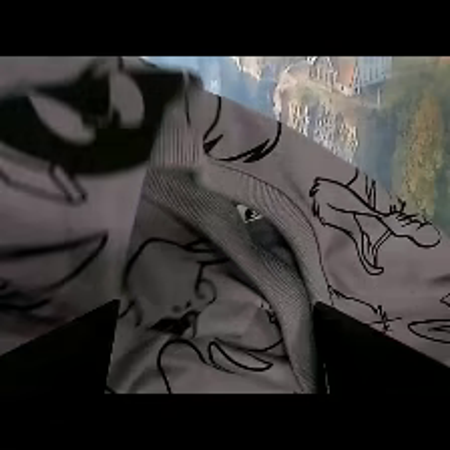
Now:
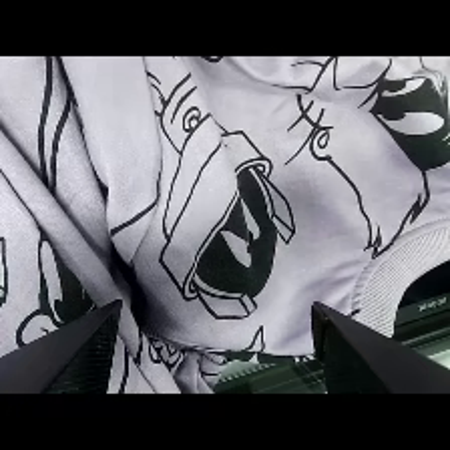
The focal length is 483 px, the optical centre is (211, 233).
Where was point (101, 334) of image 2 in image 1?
on the gripper
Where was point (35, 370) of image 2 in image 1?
on the gripper
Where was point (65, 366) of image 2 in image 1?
on the gripper
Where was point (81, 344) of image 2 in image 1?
on the gripper
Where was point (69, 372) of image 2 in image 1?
on the gripper
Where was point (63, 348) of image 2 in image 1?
on the gripper
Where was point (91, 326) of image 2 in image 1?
on the gripper
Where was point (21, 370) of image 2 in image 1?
on the gripper
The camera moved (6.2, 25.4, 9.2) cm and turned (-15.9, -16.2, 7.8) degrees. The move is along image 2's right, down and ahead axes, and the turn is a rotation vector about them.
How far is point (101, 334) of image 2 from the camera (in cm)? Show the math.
Same point in image 1: it moves with the camera, so can't triangulate
Depth by eye ≈ 14.0 cm
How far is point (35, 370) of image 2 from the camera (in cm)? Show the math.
Same point in image 1: it moves with the camera, so can't triangulate
Depth by eye ≈ 10.5 cm
